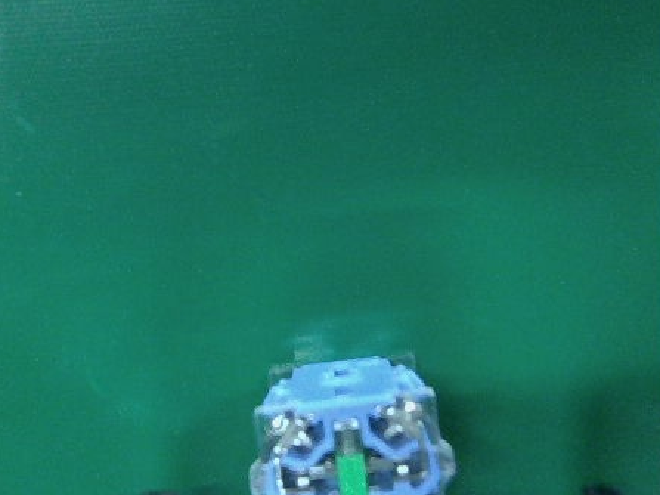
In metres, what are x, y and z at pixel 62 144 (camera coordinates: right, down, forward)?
(-0.052, -0.020, 0.134)

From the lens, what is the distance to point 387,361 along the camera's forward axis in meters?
0.141

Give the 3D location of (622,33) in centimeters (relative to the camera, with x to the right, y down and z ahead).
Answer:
(5.6, -4.1, 13.1)

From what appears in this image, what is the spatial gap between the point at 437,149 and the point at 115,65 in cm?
6.5

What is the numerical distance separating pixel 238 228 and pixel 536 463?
3.18 inches

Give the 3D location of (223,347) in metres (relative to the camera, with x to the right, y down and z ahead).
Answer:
(-0.022, 0.021, 0.141)

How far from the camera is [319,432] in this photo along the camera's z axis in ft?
0.423

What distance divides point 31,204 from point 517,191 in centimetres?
9.7

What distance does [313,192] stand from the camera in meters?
0.136

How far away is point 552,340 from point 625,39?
0.061 m

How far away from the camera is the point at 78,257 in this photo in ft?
0.452

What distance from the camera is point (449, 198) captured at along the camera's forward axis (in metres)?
0.137

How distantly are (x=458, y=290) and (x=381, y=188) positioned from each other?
2.6cm

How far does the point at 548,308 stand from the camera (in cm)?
14.0

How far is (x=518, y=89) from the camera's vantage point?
0.133 metres

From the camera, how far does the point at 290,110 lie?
0.438ft

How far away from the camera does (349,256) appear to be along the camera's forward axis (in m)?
0.138

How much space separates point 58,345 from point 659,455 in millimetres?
129
